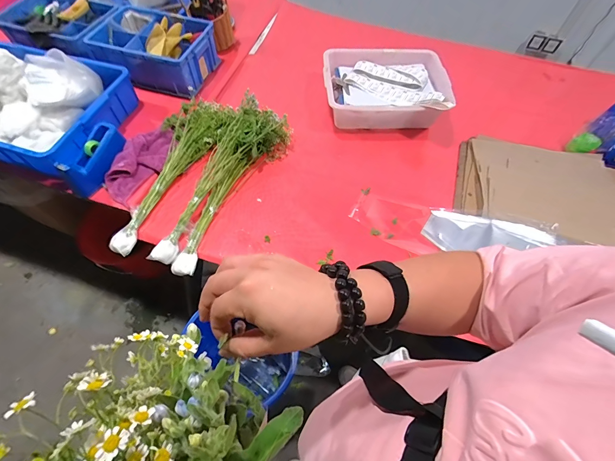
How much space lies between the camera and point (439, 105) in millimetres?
952

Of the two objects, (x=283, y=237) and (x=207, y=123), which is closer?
(x=283, y=237)

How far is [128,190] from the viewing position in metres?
0.891

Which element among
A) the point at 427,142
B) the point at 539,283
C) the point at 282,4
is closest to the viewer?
the point at 539,283

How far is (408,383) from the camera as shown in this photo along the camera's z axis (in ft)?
1.207

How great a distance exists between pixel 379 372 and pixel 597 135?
1.148 metres

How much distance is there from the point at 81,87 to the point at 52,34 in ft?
0.842

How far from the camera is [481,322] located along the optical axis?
0.338 meters

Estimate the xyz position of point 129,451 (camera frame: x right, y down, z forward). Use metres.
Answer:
(-0.101, 0.126, 0.178)

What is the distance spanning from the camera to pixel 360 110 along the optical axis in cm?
96.4

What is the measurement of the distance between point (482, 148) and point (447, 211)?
0.272m

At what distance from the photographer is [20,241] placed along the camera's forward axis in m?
1.998

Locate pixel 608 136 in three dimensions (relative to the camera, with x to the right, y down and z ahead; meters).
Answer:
(0.959, -0.298, 0.995)

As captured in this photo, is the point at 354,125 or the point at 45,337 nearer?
the point at 354,125

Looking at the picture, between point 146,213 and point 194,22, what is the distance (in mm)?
773

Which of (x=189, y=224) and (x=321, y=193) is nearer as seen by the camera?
(x=189, y=224)

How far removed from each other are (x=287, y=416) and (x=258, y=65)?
1302 mm

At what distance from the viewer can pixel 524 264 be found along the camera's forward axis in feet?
1.041

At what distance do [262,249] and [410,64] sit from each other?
2.727ft

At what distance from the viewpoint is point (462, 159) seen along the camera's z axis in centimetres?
101.3

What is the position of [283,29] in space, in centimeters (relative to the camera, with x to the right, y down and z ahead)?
(-9.8, -81.6, 127.0)

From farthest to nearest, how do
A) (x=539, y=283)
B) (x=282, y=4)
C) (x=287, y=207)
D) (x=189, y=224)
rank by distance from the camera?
(x=282, y=4) → (x=287, y=207) → (x=189, y=224) → (x=539, y=283)

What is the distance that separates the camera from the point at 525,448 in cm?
19.3
